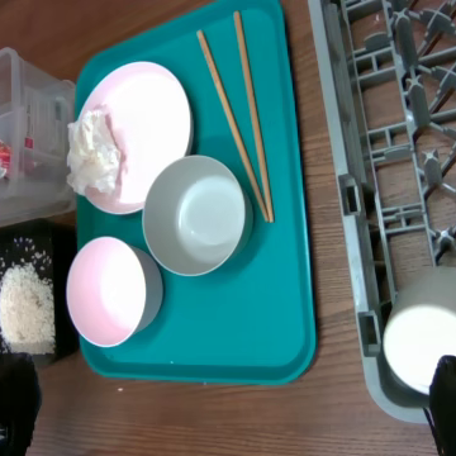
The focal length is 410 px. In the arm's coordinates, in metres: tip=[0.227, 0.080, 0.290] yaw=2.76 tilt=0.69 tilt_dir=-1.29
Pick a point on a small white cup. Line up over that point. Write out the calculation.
Small white cup: at (443, 332)
Going straight down, the gripper lands at: (370, 305)
Offset right in the picture ≈ 0.043 m
Offset up in the picture ≈ -0.013 m
Picture right, in the arm's axes = (cos(yaw), sin(yaw)) = (cos(2.76), sin(2.76)) = (-0.928, 0.372)
Picture up, in the arm's axes = (-sin(yaw), cos(yaw)) = (-0.372, -0.928)
Move = offset right × picture right + offset up × picture up = 0.043 × (-0.928, 0.372) + (-0.013) × (-0.372, -0.928) = (-0.035, 0.028) m
Goal = tip + move = (0.227, 0.080) + (-0.035, 0.028) = (0.192, 0.108) m
Distance to move = √((-0.035)² + 0.028²) = 0.045 m
Lined up to begin with (within 0.02 m)? 0.045 ≥ 0.02, so no
